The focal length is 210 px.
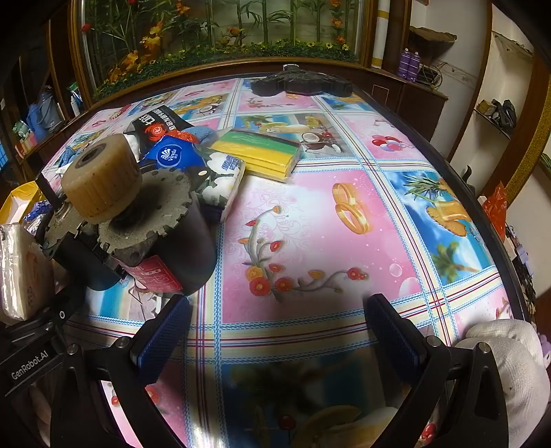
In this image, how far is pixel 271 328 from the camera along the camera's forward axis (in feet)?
0.362

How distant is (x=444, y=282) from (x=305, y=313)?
109 mm

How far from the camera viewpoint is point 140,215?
0.086 m

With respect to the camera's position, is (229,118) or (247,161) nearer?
(247,161)

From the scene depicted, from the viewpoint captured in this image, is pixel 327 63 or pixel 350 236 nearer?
pixel 350 236

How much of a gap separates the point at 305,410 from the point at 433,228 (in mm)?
170

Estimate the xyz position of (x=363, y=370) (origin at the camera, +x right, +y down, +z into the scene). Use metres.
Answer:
(0.047, 0.074, 0.094)

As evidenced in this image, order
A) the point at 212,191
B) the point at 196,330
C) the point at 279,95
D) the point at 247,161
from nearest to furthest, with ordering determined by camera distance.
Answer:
the point at 196,330 < the point at 212,191 < the point at 247,161 < the point at 279,95

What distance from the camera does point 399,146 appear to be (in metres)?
0.230

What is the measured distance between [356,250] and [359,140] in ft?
0.544

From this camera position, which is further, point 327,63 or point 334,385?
point 327,63

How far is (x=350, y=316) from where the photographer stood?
0.371 feet

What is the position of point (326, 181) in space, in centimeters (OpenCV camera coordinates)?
(4.4, -5.0, 18.4)

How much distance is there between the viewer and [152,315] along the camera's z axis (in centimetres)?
11.0

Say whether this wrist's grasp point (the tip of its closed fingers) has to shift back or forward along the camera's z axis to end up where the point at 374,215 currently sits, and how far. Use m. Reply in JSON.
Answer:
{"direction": "forward", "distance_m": 0.030}

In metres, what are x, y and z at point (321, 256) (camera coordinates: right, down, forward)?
(0.028, 0.013, 0.138)

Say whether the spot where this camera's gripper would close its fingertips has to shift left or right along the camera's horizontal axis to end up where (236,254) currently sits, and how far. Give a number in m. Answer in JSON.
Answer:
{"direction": "left", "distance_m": 0.029}

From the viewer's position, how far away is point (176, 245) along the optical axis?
92 mm

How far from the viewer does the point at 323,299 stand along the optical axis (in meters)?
0.120

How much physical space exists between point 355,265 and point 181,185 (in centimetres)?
11.6

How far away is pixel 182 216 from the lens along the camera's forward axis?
0.292ft

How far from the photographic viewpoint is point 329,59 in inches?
35.58

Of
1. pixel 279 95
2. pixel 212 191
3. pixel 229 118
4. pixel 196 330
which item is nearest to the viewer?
pixel 196 330

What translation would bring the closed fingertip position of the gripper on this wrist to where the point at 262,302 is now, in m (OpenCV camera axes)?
(-0.010, 0.002, -0.010)

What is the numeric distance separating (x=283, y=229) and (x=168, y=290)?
0.088 m

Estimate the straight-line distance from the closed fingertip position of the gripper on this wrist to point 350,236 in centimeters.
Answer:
6.5

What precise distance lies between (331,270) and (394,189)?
113 mm
